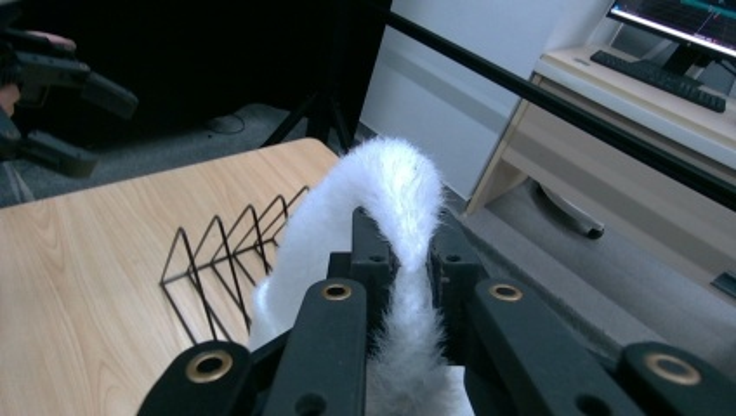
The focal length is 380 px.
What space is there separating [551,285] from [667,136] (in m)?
0.672

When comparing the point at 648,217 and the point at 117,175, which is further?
the point at 117,175

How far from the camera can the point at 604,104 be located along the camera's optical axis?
3.822 feet

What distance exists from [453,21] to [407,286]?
61.71 inches

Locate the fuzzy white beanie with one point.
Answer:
[400, 196]

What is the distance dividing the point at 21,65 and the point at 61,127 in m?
1.445

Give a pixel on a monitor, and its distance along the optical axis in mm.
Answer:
(684, 26), 1270 mm

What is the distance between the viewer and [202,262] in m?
0.499

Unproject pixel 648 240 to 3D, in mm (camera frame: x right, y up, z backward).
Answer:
(936, -108, -1246)

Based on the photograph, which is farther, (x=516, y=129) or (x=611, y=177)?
(x=516, y=129)

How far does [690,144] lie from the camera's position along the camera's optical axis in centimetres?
104.9

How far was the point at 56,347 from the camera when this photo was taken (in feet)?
1.250

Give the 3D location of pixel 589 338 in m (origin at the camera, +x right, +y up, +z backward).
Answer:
(0.787, -0.466, -1.327)

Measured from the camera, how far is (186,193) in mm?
588

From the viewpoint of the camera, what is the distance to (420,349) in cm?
8.2

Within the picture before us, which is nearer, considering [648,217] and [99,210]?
[99,210]

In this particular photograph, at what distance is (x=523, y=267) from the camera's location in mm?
1536

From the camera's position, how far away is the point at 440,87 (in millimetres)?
1587

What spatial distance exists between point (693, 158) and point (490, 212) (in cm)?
80.9
